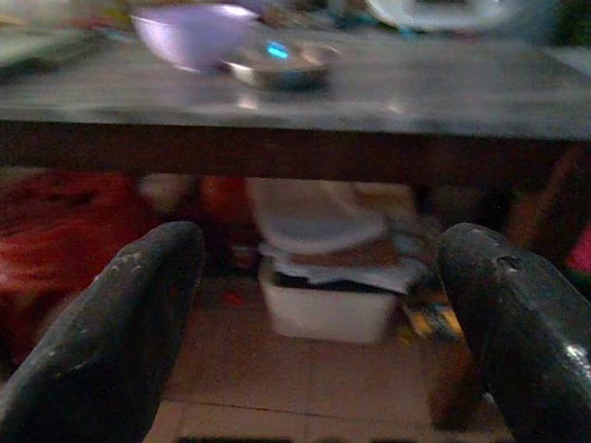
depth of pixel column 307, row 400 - 84.8 cm
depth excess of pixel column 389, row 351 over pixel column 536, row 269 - 88.9 cm
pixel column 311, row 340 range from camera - 97.5 cm
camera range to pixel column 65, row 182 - 81.6 cm
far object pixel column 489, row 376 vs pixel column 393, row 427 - pixel column 393, row 427
